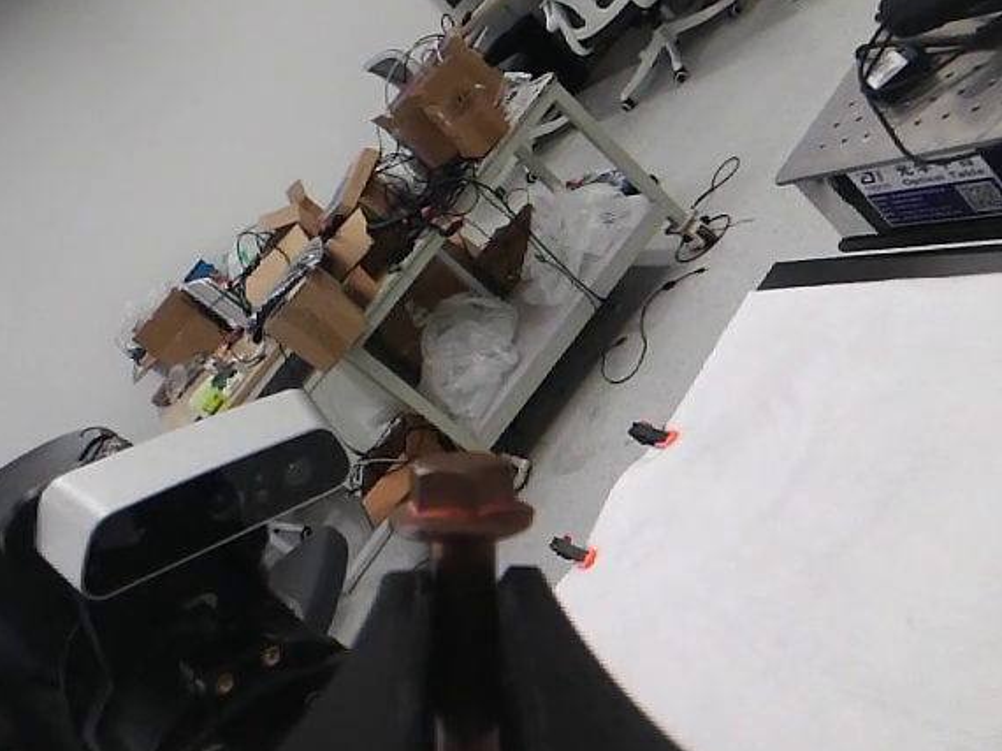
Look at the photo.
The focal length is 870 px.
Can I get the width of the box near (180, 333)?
23 cm

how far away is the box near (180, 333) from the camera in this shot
322 cm

